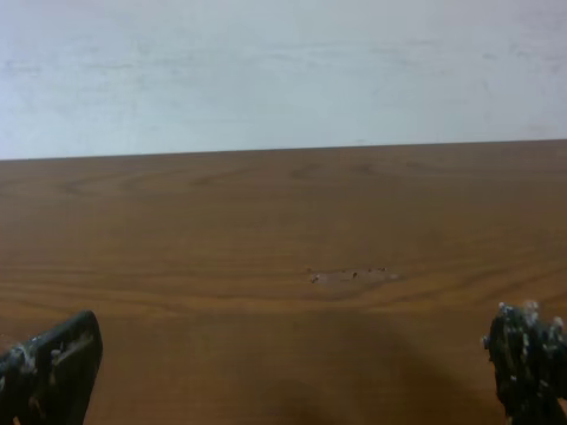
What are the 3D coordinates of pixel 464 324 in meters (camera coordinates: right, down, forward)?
(0.146, 0.090, 0.304)

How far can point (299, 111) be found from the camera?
0.58m

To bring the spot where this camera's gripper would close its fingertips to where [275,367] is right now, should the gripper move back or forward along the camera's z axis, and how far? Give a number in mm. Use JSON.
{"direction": "forward", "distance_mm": 186}

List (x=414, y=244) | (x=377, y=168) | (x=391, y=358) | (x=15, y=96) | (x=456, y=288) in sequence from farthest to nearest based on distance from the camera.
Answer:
(x=15, y=96)
(x=377, y=168)
(x=414, y=244)
(x=456, y=288)
(x=391, y=358)

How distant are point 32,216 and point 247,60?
0.35 metres

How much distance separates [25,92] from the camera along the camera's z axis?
0.58 m

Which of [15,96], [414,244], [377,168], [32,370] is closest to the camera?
[32,370]

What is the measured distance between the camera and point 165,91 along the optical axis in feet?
1.87

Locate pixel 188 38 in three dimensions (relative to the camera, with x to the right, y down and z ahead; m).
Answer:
(-0.132, -0.242, 0.532)

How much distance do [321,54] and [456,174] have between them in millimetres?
250

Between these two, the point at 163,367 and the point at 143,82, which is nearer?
the point at 163,367

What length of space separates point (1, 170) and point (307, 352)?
587 millimetres

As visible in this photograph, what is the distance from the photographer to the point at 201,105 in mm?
580

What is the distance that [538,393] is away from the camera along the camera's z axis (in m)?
0.08

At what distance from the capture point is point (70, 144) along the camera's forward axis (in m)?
0.62

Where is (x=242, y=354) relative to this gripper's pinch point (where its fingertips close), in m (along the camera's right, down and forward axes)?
(-0.032, 0.074, 0.197)

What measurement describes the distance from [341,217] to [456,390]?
224 millimetres

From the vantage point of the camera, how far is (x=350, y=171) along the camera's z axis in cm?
54.1

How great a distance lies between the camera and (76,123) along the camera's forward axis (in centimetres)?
60.1

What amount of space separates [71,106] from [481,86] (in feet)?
2.02

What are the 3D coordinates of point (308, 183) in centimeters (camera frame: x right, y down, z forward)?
(3.5, -3.9, 51.6)

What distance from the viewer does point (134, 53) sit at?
0.55m

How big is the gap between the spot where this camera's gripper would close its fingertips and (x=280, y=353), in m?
0.21

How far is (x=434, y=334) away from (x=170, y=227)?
299 mm

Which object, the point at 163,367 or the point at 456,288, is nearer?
the point at 163,367

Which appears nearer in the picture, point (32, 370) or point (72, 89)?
point (32, 370)

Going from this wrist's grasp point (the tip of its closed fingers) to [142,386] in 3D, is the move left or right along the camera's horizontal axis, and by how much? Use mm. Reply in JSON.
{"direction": "left", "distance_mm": 102}
